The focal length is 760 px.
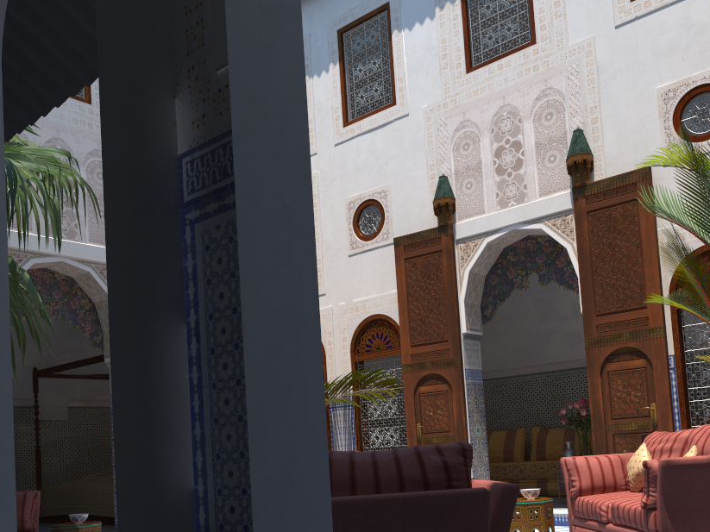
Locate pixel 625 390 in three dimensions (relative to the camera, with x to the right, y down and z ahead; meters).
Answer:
(1.93, 0.88, 5.33)

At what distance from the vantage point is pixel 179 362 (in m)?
1.26

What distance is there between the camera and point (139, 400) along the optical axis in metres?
1.19

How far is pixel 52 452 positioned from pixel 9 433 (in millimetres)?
7655

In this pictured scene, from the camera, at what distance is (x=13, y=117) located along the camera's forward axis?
132 inches

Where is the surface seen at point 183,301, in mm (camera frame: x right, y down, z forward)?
(-294, 61, 1301)

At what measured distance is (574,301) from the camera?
8221 mm

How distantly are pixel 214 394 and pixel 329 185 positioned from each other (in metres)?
6.48

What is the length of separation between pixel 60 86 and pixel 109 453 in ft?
22.8

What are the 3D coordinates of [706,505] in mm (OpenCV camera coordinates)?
(1615, 1089, 3345)

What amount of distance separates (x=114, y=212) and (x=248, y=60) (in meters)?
0.34

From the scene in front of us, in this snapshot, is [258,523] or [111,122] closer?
[258,523]

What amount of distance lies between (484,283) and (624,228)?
1.41 m

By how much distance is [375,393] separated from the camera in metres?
5.78

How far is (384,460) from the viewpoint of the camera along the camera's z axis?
2.02 m

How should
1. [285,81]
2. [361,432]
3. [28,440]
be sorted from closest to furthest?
[285,81] < [361,432] < [28,440]

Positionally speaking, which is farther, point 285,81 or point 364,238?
point 364,238

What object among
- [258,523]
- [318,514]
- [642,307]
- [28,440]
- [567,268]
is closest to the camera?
[258,523]

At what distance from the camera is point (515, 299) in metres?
8.68

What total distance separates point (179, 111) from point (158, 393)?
1.63 ft

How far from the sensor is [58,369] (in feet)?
26.4

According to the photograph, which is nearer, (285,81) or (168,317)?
(285,81)

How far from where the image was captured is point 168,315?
1.27m
